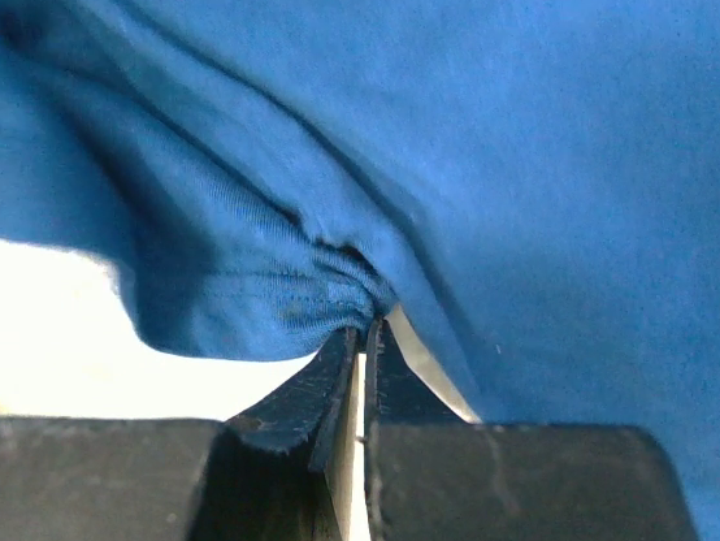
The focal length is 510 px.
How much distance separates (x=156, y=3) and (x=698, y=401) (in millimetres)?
166

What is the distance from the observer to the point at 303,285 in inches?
5.74

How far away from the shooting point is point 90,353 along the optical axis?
0.738 feet

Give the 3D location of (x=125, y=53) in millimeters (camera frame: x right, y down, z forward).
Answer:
(-65, -60, 144)

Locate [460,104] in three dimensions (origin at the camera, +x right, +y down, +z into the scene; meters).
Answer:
(0.022, -0.037, 0.112)

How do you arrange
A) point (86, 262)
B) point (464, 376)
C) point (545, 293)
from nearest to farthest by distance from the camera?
point (545, 293), point (464, 376), point (86, 262)

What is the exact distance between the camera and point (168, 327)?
0.173 meters

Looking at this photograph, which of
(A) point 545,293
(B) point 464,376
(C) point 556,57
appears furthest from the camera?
(B) point 464,376

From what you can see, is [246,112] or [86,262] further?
[86,262]

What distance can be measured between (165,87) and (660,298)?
138 mm

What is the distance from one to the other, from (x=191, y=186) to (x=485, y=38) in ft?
0.291

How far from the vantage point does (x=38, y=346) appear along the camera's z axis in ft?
0.792

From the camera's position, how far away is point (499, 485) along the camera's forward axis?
1.21 inches

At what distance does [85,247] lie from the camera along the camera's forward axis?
154mm

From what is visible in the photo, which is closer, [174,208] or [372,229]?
[372,229]

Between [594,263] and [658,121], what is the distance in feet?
0.107

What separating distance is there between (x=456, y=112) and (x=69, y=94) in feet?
0.375

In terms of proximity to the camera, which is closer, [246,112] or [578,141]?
[578,141]

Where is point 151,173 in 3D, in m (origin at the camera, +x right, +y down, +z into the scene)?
(-0.061, -0.028, 0.151)

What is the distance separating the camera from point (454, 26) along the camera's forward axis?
0.106 meters

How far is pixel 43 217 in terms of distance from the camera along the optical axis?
149mm

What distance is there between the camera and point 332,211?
5.21 inches
